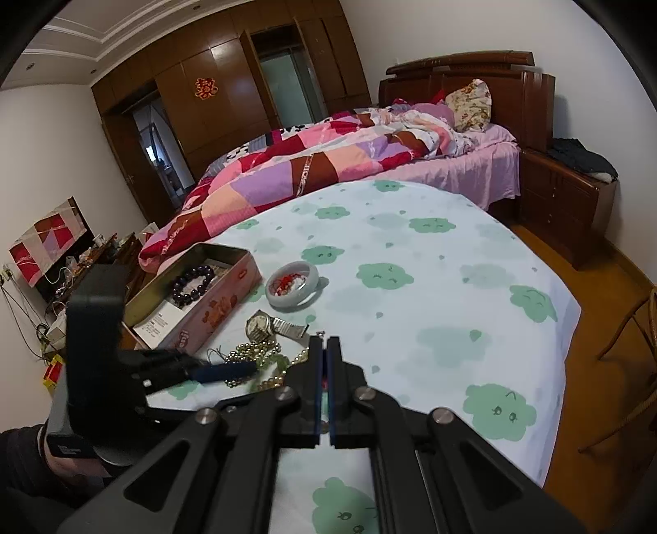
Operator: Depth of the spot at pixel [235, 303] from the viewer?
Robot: I'd estimate 33.0 centimetres.
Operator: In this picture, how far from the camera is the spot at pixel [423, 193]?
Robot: I'd say 40.4 centimetres.
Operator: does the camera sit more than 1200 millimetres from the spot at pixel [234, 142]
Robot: yep
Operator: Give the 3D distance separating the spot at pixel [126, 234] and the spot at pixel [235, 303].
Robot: Approximately 306.4 centimetres.
